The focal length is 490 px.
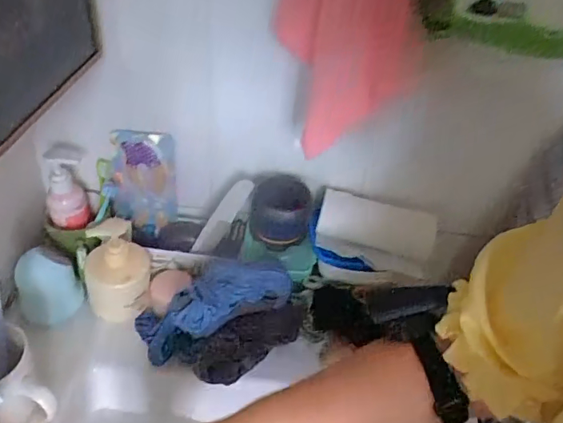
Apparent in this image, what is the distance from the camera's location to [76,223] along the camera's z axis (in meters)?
0.631

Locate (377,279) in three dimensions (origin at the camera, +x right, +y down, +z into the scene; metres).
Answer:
(0.118, 0.084, 0.602)

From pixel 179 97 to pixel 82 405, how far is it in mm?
446

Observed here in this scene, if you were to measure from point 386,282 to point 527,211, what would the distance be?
0.642 ft

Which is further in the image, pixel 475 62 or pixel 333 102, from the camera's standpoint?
pixel 333 102

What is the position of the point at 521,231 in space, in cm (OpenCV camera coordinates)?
(18.5, 1.5, 37.9)

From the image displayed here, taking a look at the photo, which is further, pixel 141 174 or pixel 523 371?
pixel 141 174

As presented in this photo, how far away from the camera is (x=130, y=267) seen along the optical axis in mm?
591

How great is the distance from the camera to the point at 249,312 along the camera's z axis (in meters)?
0.570

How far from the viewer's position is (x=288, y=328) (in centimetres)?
60.4

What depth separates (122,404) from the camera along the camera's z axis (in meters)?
0.600

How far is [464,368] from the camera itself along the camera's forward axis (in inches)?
14.86

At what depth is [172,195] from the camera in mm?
677

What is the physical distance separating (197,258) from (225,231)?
0.050m

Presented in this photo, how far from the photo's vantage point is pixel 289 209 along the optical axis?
59.4 cm

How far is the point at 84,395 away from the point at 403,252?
0.429 metres

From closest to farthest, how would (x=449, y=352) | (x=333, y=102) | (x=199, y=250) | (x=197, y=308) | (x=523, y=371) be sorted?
1. (x=523, y=371)
2. (x=449, y=352)
3. (x=197, y=308)
4. (x=333, y=102)
5. (x=199, y=250)

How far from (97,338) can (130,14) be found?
1.313ft

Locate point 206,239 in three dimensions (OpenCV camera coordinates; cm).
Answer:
(-10.0, 3.8, 65.5)

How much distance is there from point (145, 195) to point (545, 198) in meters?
0.510

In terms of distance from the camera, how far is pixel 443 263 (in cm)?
63.0

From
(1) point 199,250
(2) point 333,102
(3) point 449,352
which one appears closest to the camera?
(3) point 449,352

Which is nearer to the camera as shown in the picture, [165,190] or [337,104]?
[337,104]
